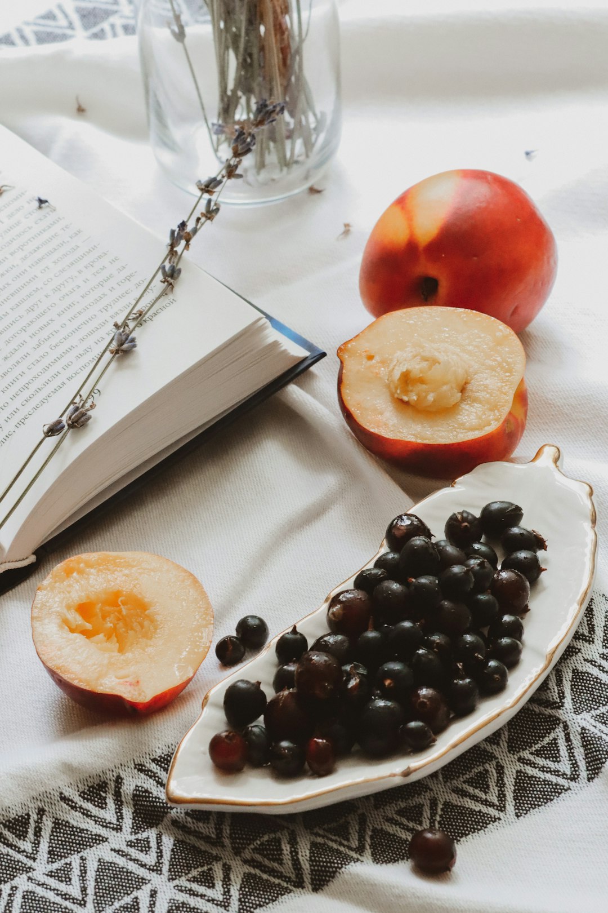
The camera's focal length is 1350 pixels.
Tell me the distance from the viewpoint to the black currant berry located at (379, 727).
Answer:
36.9 centimetres, roughly.
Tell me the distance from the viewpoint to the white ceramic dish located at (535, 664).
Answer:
38.8 centimetres, roughly.
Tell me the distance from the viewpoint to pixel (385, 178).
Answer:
59.7 centimetres, roughly.
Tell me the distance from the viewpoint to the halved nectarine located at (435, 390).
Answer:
44.7 centimetres, roughly.
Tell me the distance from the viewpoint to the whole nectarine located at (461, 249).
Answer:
47.5 centimetres, roughly.
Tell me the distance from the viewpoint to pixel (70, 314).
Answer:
47.6 centimetres, roughly.
